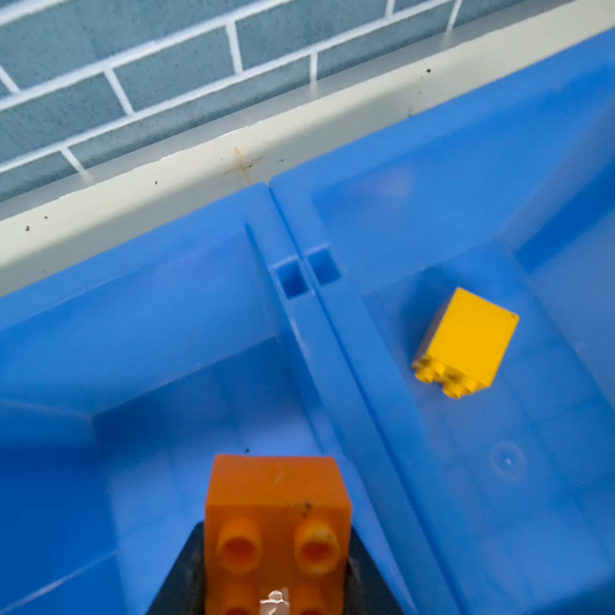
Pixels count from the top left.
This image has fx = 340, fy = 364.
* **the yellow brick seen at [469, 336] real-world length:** 5 cm
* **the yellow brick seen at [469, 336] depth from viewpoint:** 17 cm
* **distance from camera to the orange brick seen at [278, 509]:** 7 cm
